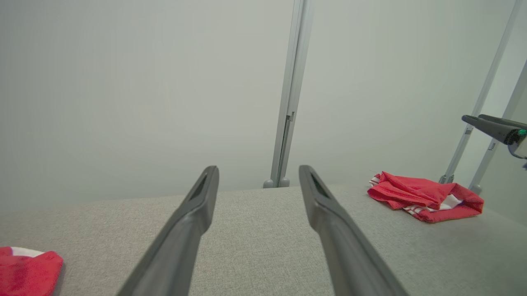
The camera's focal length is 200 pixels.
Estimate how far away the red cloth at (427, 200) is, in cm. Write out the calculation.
Actual span ≈ 25.0 cm
Opposite edges: (367, 190), (482, 209)
Span in pixels = √((482 - 367)² + (209 - 190)²) = 117 px
Depth = focal length × actual span / span in pixels = 200 × 25.0 / 117 = 42.7 cm
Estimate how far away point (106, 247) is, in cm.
25.5
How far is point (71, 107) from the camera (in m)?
0.50
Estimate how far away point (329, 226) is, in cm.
7.2
